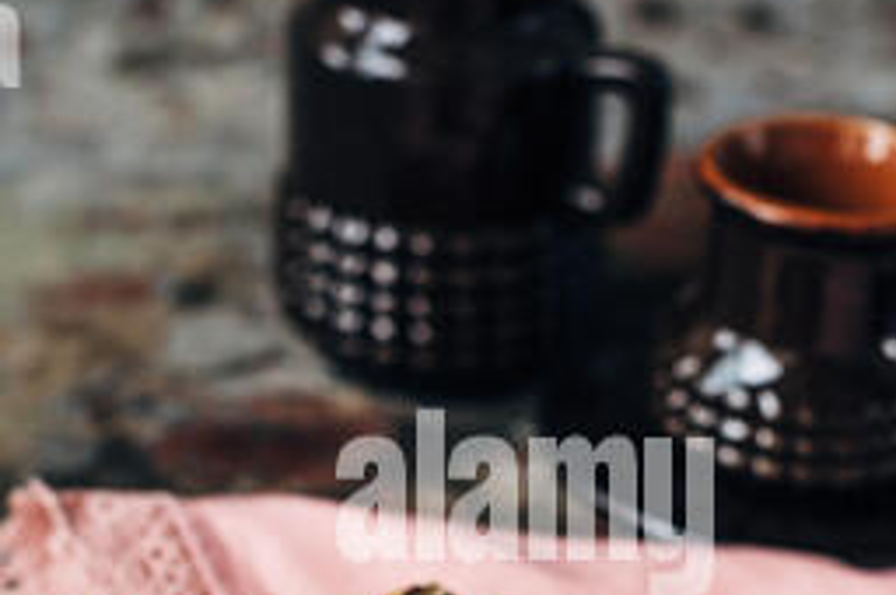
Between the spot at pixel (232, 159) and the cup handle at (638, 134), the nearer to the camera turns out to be the cup handle at (638, 134).
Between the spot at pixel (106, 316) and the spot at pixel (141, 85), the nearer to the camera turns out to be the spot at pixel (106, 316).
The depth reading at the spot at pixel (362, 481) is 81.5 centimetres.
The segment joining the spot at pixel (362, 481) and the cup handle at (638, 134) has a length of 12.4 centimetres.
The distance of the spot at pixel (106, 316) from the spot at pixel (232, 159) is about 12.4 centimetres.
